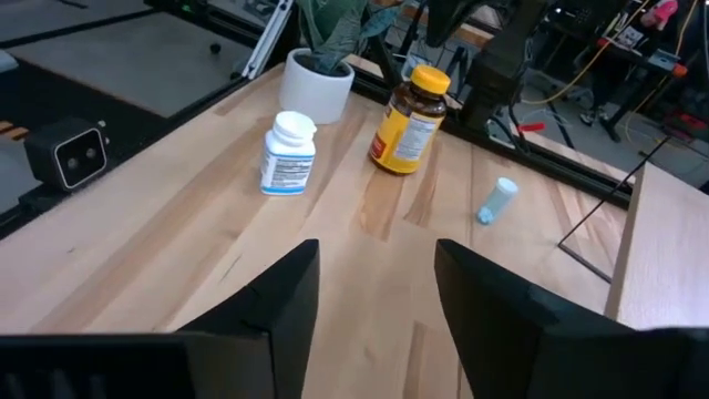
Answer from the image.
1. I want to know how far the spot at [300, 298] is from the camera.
7.7cm
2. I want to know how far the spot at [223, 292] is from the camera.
29.9cm
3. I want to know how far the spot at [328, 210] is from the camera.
41.1cm
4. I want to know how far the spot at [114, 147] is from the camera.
36.3cm
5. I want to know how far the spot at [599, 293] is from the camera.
45.0cm
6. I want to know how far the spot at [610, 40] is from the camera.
301.0cm
